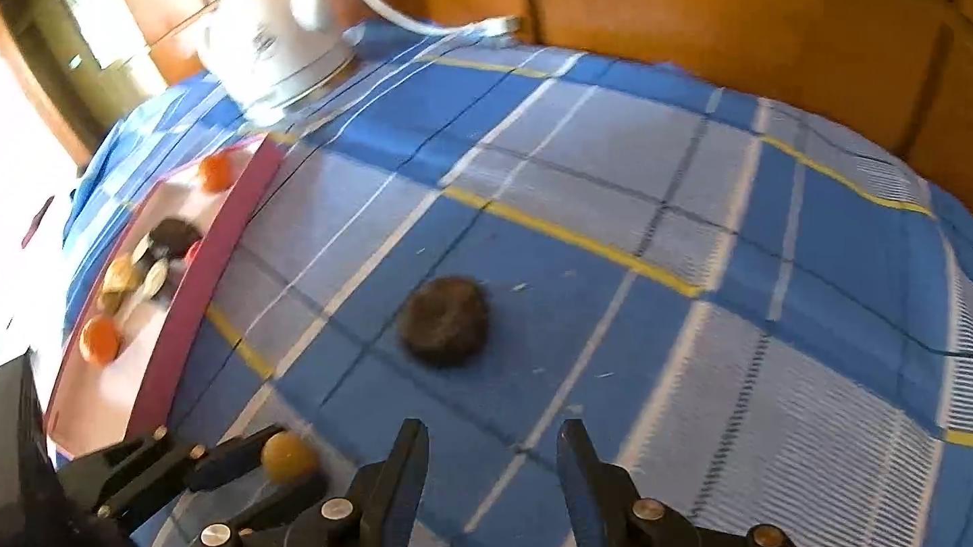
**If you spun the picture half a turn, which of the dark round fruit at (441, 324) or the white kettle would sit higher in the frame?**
The dark round fruit.

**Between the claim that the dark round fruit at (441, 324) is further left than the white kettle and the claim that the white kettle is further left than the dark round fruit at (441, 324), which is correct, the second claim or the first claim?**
The second claim.

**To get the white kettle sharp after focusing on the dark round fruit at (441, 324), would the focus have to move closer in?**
No.

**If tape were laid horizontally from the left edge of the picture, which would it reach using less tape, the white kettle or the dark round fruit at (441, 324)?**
The white kettle.

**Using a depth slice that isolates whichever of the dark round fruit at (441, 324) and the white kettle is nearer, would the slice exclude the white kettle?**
Yes.

